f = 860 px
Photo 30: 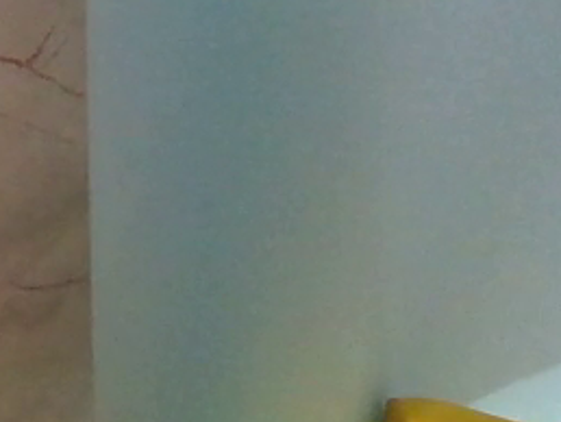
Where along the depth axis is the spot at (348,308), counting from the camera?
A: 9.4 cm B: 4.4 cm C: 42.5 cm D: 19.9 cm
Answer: A
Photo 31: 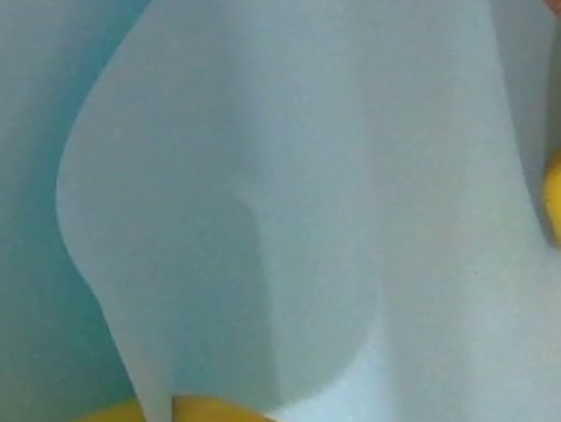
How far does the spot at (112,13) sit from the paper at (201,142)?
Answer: 1.8 cm
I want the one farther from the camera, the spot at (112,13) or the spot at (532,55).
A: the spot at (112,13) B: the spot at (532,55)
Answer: B
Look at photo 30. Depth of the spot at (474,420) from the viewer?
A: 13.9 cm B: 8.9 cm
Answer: B
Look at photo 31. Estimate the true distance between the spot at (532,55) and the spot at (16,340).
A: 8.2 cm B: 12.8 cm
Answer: A
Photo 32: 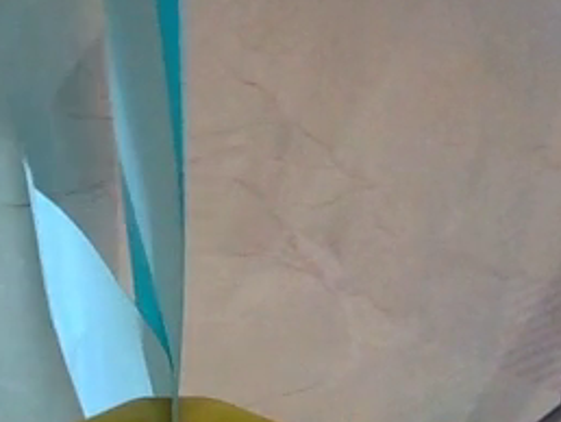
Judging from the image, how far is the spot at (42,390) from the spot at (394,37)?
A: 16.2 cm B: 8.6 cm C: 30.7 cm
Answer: A
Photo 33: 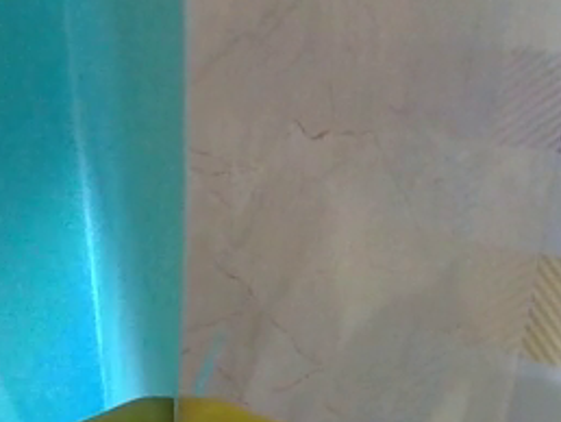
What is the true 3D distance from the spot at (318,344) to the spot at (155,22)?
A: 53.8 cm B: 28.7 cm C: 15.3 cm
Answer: C
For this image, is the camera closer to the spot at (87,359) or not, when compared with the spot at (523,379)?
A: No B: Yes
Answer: B
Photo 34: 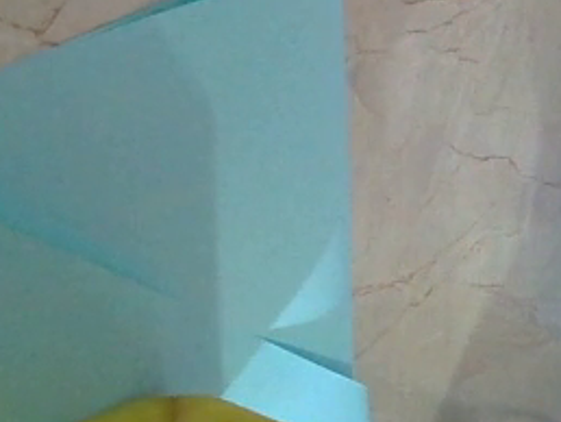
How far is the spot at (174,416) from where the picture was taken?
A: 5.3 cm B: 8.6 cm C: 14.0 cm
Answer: B
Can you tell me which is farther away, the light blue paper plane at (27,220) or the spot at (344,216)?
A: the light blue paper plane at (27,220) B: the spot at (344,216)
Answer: B
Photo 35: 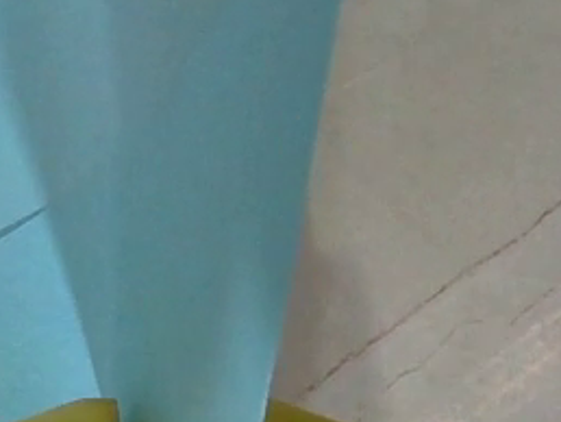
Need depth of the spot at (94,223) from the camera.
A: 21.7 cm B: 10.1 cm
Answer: B
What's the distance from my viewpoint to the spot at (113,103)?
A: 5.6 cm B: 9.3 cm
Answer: B
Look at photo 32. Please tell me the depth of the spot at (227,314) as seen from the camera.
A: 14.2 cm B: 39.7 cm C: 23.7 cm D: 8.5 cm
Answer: C
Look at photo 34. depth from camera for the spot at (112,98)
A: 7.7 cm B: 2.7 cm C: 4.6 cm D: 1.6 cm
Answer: A
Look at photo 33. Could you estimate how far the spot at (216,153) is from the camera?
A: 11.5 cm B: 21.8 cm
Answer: B
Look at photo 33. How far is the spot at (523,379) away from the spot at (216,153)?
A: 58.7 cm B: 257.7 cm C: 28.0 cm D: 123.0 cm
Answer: A
